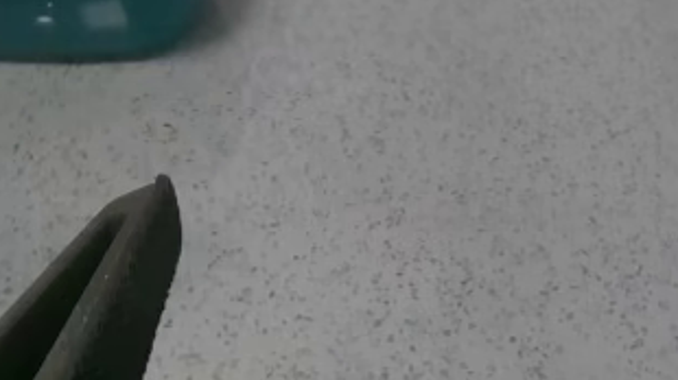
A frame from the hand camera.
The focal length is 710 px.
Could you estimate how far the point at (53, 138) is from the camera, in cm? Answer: 39.8 centimeters.
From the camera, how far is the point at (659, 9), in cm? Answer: 50.3 centimeters.
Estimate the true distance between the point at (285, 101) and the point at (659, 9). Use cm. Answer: 28.2 centimeters.
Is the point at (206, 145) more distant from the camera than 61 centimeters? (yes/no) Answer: No.
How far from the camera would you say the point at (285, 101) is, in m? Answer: 0.422 meters.
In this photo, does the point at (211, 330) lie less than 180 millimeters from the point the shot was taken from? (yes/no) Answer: No.
